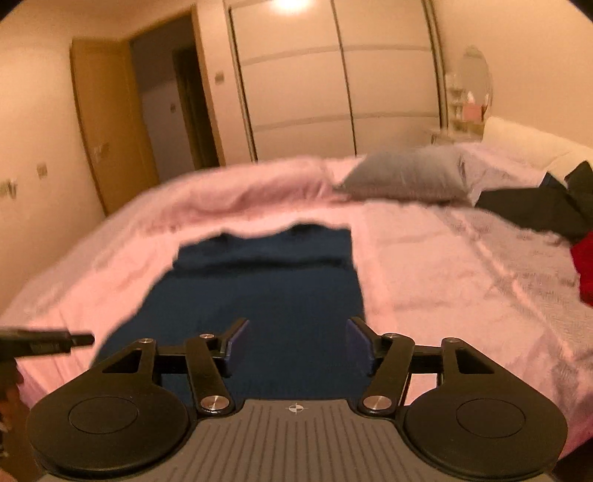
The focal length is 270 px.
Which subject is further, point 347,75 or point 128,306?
point 347,75

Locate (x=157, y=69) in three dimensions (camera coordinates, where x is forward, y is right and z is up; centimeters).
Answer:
(263.0, -175.4, 238.9)

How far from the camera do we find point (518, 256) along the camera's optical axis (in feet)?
1.578

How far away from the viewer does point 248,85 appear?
202.1 centimetres

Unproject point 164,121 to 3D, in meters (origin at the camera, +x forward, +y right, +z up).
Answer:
(3.009, -1.686, 1.744)

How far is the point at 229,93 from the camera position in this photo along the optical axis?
6.755 ft

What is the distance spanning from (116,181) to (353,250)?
7.003 feet

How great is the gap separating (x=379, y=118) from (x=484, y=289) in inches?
83.00

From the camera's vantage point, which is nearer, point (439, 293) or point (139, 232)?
point (439, 293)

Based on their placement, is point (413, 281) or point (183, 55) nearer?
point (413, 281)

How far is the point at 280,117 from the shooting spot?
7.091 feet

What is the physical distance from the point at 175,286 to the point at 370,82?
7.298ft

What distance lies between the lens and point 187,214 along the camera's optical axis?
0.942 metres

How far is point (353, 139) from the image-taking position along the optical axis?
2.211 meters

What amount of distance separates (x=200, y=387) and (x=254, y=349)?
0.335 meters

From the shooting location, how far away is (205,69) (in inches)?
76.29

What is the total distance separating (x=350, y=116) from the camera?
2.106m

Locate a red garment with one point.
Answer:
(584, 271)
